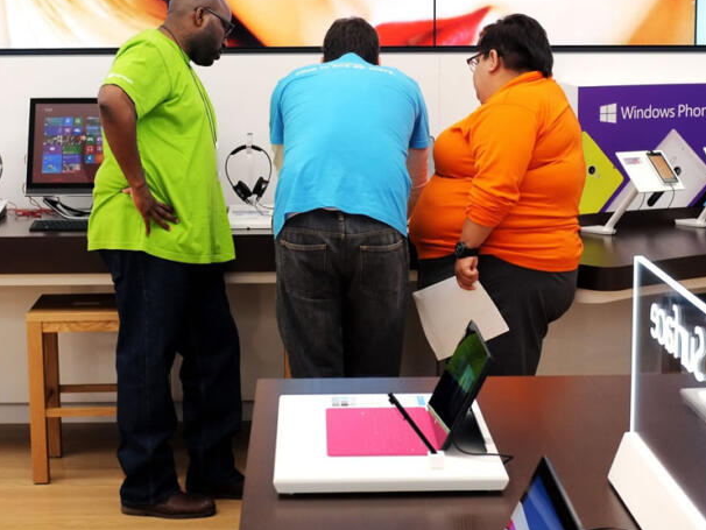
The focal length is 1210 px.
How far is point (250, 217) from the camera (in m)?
4.102
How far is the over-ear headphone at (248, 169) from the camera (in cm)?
438.3
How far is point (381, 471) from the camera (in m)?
1.894
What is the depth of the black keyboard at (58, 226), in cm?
404.3
